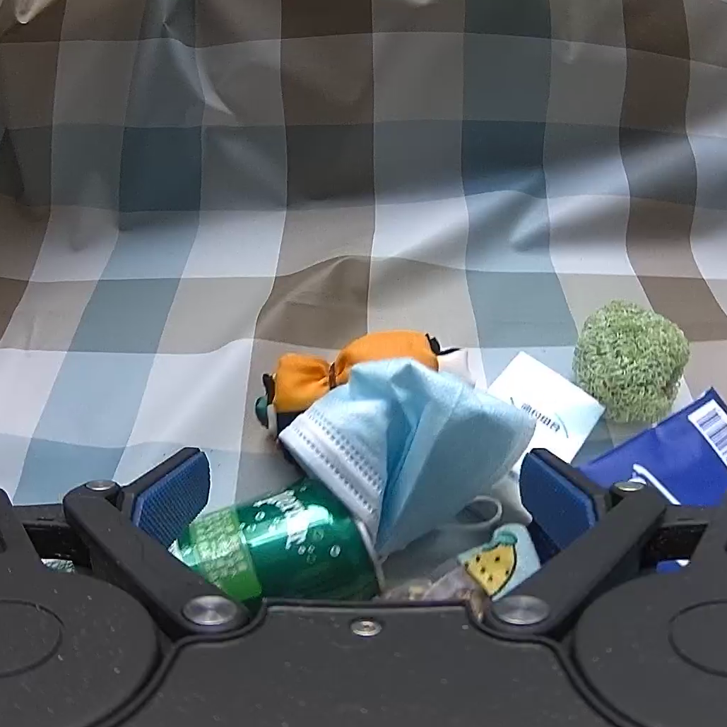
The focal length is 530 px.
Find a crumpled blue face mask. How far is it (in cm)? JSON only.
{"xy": [420, 430], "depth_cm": 17.9}
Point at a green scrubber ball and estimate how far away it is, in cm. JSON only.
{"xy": [632, 370], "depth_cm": 22.5}
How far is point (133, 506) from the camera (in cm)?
9.9
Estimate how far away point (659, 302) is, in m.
0.319
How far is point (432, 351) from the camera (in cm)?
23.9
